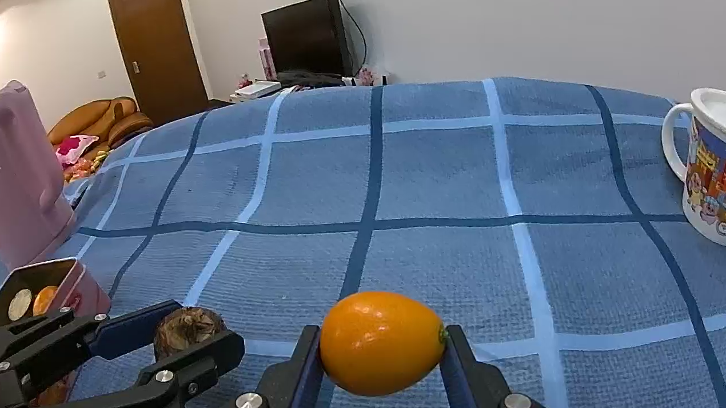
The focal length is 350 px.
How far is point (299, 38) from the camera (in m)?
1.711
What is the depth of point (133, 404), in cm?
8.4
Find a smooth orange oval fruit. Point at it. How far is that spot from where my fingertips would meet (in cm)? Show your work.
Where the fingertips would meet: at (383, 341), depth ≈ 12.9 cm
Smooth orange oval fruit: at (380, 342), depth ≈ 9.9 cm
Forward = object depth − fingertip depth = 9.9 − 12.9 = -3.0 cm
Right of the fingertips ≈ -0.1 cm
Down from the fingertips ≈ -0.8 cm
Straight-line distance = √(forward² + right² + down²) = √((-3.0)² + (-0.1)² + (-0.8)²) = 3.1 cm
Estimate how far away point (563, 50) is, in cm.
92.4
